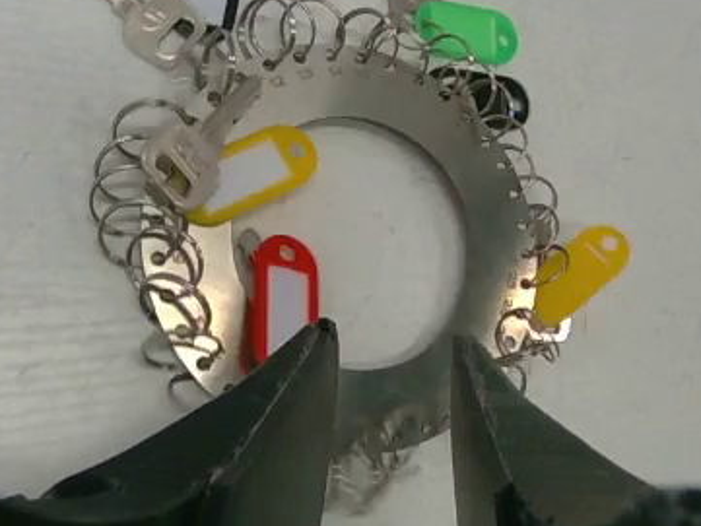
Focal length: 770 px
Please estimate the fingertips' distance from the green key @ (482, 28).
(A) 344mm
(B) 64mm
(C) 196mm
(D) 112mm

(C)

